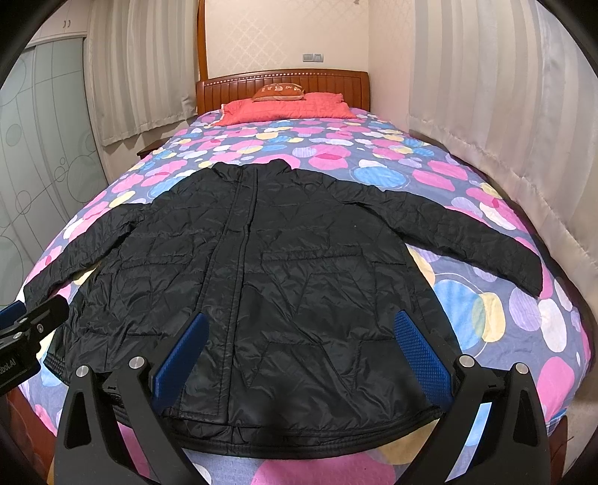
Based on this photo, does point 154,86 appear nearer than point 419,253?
No

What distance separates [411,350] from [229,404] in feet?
0.509

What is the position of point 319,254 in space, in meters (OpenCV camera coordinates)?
(0.024, 0.005, 0.308)

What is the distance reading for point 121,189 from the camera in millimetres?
599

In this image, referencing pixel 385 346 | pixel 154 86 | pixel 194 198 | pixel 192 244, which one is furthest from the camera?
pixel 154 86

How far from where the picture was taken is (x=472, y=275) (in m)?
0.292

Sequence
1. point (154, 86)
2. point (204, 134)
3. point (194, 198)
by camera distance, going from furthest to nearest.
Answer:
1. point (154, 86)
2. point (204, 134)
3. point (194, 198)

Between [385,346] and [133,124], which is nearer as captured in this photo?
[385,346]

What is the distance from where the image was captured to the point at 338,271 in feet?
0.931

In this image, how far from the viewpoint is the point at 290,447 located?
5.24 inches

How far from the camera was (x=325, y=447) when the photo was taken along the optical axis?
134mm

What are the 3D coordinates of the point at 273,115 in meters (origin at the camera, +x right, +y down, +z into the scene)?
(-0.176, -0.841, 1.239)

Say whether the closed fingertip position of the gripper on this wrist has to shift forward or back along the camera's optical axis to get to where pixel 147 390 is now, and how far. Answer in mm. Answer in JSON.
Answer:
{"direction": "back", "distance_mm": 78}

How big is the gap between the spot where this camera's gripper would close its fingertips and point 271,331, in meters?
0.108

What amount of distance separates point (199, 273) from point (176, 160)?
740 mm

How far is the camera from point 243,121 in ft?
4.127

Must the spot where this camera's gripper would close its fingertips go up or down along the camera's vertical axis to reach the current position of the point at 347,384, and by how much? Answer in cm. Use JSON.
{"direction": "down", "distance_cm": 8.3}

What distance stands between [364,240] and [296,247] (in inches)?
3.96

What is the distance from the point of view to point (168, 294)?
0.242 m

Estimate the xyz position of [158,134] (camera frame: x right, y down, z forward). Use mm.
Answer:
(-1347, -1088, 1634)

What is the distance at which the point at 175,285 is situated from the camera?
0.254m

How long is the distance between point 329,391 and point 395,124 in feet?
4.838

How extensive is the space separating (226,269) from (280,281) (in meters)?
0.072

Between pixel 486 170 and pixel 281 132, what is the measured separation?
0.851m

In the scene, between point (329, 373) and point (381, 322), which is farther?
point (381, 322)

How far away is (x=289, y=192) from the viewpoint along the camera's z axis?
454mm

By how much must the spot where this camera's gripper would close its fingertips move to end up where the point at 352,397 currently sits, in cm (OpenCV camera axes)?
(4.2, 9.1, 3.7)
